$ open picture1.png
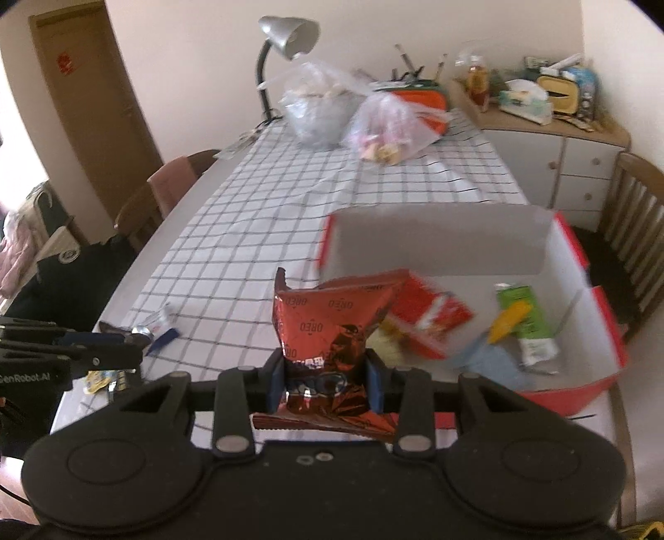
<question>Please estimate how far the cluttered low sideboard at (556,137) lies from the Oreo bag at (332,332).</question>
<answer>Roughly 96.1 cm.</answer>
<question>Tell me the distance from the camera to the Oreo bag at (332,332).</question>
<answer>Depth: 12.8 cm.</answer>
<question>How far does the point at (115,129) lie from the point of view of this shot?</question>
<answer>Somewhere near 186.3 cm.</answer>
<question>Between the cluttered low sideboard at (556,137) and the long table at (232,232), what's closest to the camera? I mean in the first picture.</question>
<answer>The long table is closest.</answer>
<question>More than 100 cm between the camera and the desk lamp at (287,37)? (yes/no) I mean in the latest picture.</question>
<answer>no</answer>
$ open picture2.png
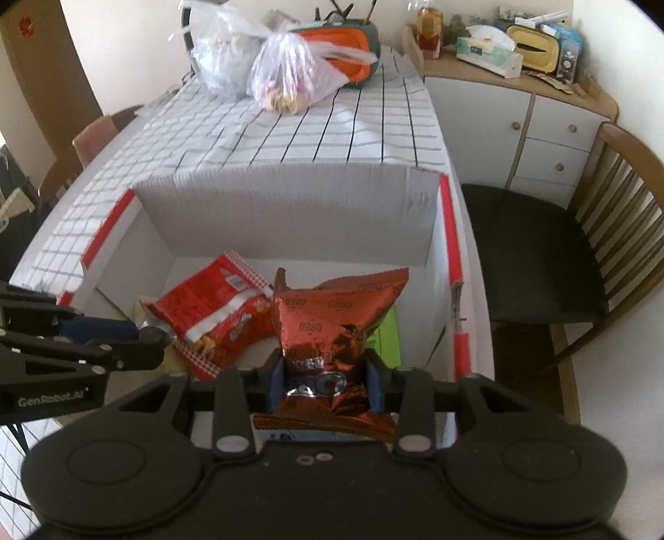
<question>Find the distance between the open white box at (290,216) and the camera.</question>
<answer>25.6 cm from the camera.</answer>
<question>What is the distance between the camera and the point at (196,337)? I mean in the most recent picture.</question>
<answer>Looks like 21.0 cm.</answer>
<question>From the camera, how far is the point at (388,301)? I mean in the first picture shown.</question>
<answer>Roughly 13.6 cm.</answer>
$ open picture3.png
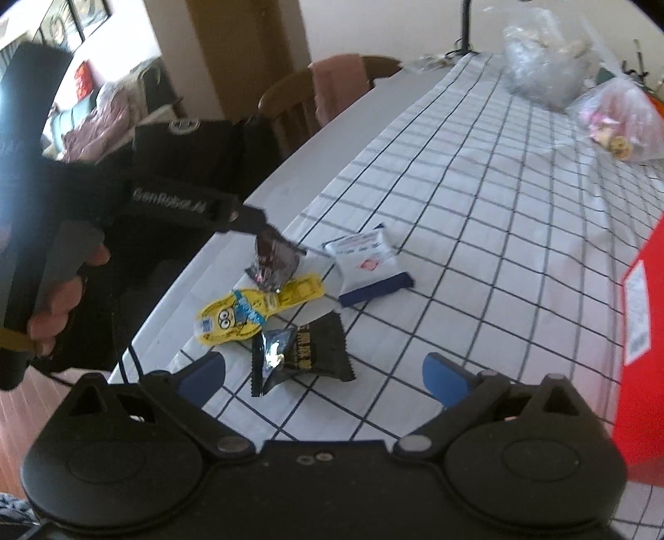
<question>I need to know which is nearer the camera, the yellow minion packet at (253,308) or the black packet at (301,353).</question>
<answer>The black packet is nearer.</answer>
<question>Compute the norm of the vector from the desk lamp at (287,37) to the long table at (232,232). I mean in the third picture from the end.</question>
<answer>Around 54.3 cm, point to point.</answer>
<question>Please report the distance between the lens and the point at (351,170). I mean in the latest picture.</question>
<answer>The point at (351,170) sits about 37.8 cm away.</answer>
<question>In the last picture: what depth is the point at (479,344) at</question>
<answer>The depth is 22.0 cm.</answer>
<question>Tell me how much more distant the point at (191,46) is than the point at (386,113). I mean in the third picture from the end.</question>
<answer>By about 27.4 cm.</answer>
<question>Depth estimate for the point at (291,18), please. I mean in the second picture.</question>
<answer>50.2 cm.</answer>
